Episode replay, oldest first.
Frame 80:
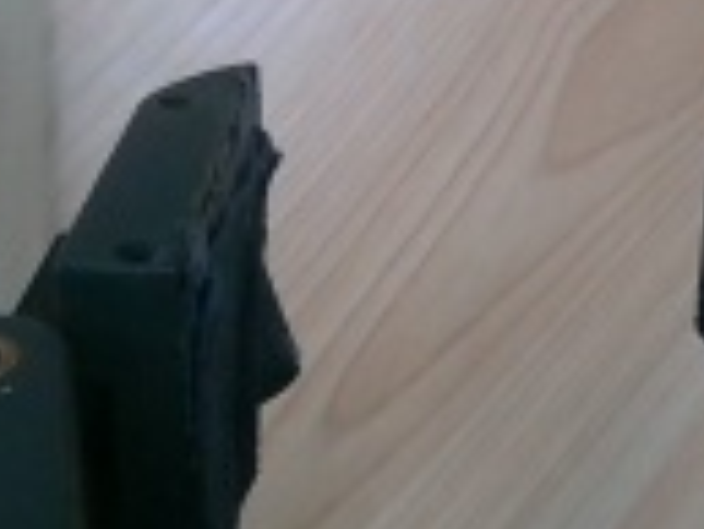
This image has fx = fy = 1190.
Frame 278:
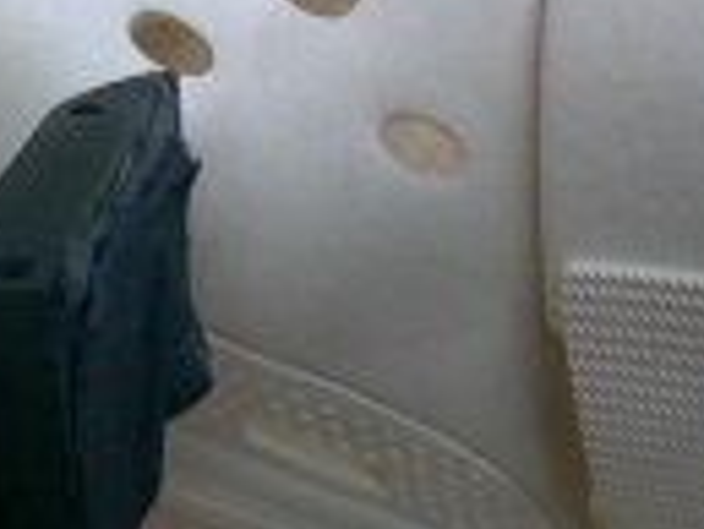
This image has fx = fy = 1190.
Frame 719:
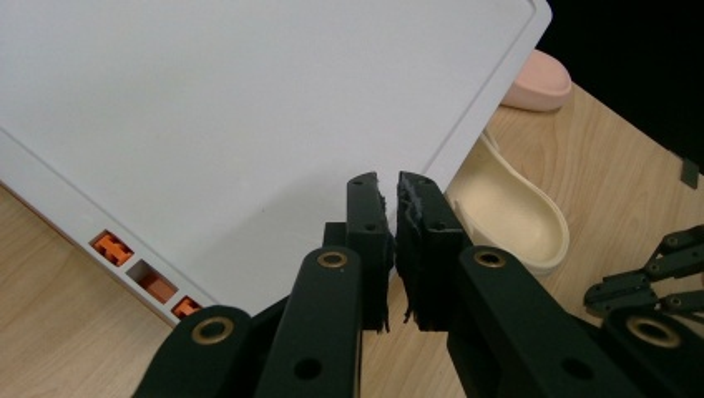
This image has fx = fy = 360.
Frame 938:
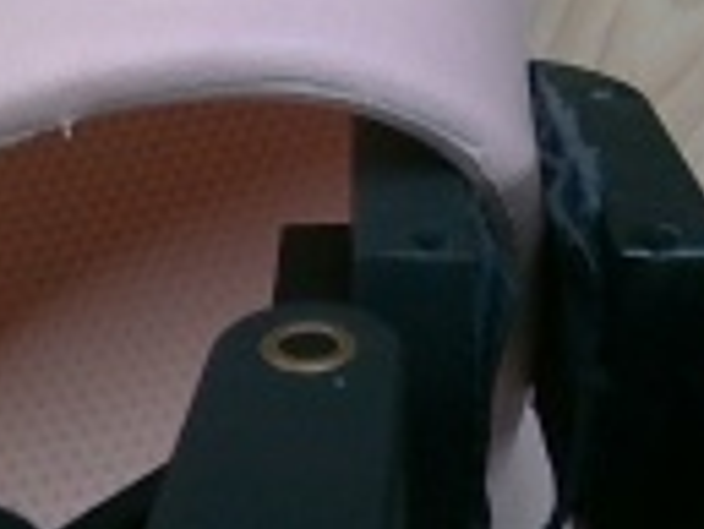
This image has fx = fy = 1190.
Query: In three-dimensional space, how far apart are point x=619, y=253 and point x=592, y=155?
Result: 1.3 centimeters
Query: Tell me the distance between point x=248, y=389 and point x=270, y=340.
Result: 0.5 centimeters
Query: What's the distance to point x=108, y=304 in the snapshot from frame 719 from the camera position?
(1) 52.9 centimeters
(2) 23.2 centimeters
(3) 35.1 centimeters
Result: (2) 23.2 centimeters
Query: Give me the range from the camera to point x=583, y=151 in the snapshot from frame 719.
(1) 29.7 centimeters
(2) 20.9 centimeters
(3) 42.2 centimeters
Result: (3) 42.2 centimeters
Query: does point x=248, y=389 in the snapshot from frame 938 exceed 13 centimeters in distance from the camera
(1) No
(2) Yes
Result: (1) No
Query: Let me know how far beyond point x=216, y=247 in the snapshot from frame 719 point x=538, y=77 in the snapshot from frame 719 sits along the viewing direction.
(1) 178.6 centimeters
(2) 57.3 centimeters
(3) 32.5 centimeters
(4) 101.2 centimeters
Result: (3) 32.5 centimeters
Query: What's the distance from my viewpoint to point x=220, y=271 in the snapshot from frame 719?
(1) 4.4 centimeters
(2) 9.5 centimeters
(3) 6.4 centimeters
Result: (2) 9.5 centimeters
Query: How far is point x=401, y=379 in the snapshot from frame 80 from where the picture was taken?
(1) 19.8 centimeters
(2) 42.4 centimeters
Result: (1) 19.8 centimeters
